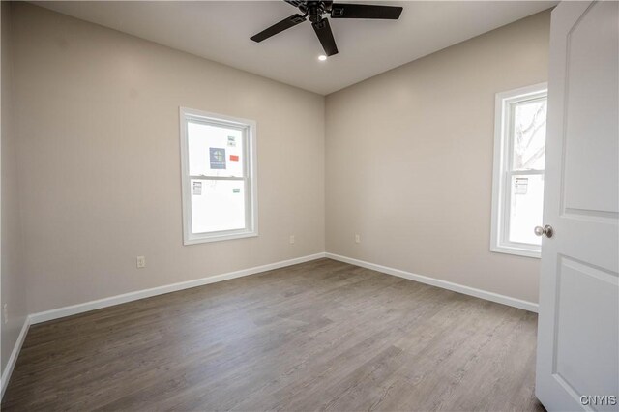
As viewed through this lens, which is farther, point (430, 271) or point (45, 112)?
point (430, 271)

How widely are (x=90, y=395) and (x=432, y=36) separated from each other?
13.6 feet

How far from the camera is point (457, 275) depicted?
10.6 ft

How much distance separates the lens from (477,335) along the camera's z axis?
2273mm

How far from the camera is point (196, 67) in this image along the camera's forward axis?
3.38 metres

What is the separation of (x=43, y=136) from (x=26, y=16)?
3.41ft

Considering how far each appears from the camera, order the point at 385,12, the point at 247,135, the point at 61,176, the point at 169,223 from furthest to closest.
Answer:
the point at 247,135 > the point at 169,223 > the point at 61,176 > the point at 385,12

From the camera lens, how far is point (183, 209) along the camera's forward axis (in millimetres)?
3328

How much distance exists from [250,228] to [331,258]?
159 centimetres

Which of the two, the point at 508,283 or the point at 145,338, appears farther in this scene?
the point at 508,283

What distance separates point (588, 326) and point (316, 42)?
10.5 feet

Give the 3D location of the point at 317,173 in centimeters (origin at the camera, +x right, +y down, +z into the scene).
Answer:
(15, -57, 479)

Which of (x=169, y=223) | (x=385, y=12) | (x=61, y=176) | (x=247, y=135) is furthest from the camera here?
(x=247, y=135)

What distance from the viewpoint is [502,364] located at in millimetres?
1894

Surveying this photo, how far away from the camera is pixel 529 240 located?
110 inches

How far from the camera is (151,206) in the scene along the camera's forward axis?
310 cm

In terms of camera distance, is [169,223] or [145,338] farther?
[169,223]

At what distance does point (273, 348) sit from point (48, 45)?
3364mm

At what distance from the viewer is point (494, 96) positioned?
9.32 feet

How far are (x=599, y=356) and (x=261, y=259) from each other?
11.6ft

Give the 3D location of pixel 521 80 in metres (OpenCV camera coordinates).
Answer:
(2.08, -1.23, 2.66)

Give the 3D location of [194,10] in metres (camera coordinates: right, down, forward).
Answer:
(-1.05, -1.80, 2.49)

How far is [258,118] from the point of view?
3.97m
